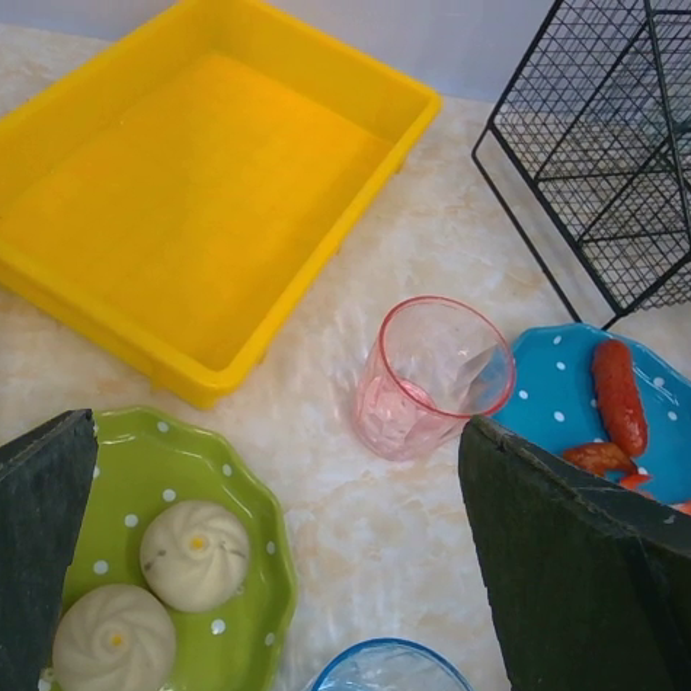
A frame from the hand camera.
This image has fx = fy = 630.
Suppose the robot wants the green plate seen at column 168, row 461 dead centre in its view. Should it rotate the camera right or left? Left.
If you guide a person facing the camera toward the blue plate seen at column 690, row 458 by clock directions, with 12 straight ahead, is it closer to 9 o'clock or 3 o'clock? 9 o'clock.
